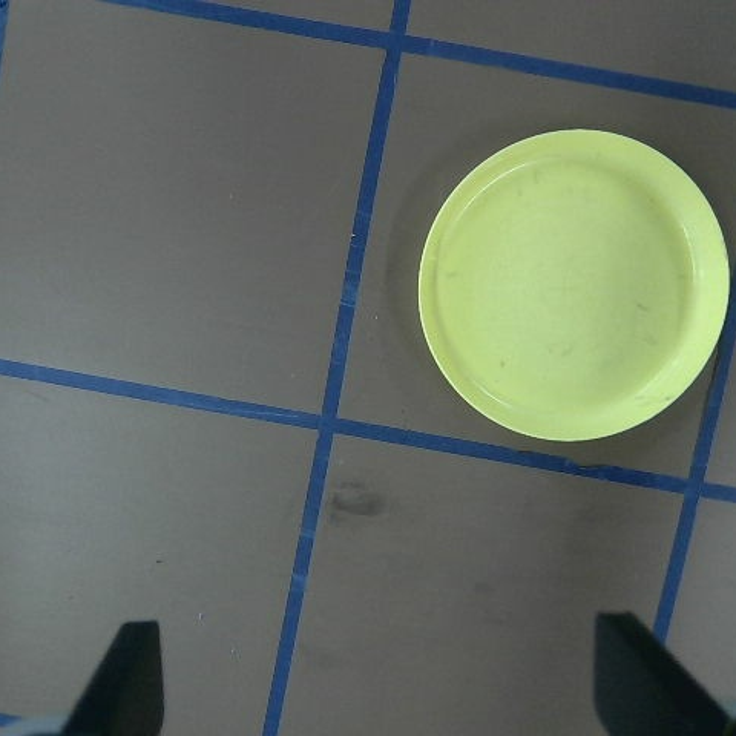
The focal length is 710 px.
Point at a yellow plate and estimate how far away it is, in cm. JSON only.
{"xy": [572, 276], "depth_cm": 43.3}
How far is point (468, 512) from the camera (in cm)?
45.2
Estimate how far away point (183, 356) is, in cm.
44.6
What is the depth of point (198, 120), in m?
0.431
